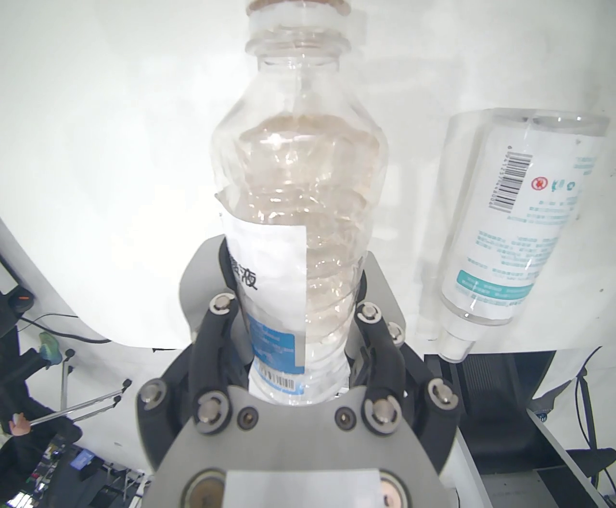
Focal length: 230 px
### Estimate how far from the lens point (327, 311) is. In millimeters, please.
91mm.

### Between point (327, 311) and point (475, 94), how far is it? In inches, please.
4.4in.

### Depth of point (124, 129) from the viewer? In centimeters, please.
12.1cm.

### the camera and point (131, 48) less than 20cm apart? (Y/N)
Y.

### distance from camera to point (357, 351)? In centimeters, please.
9.1cm.

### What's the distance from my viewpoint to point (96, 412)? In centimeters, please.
198.1cm.

